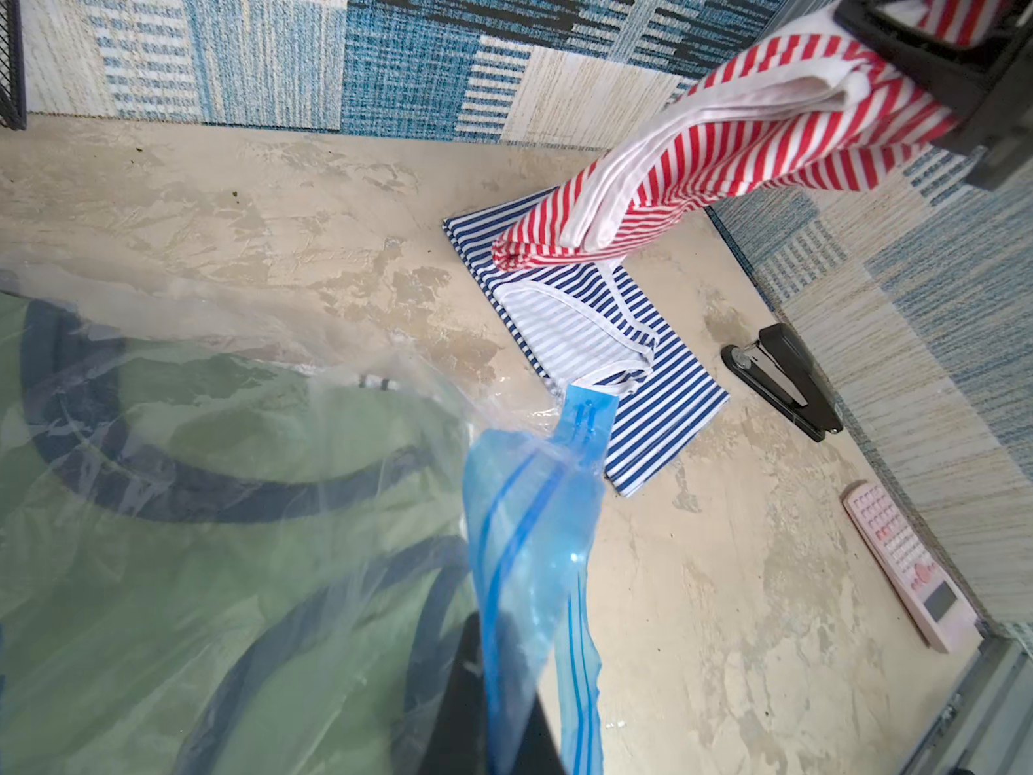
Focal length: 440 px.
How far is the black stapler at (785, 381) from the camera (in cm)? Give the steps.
True size ≈ 13.0 cm
Opposite edges: (755, 342), (824, 431)
Size in the image = √((824 - 755)² + (431 - 342)²) = 113 px
Distance = focal length × true size / size in the image = 440 × 13.0 / 113 = 50.6 cm
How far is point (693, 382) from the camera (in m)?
0.482
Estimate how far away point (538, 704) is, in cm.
7.1
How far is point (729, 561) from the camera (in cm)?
40.2
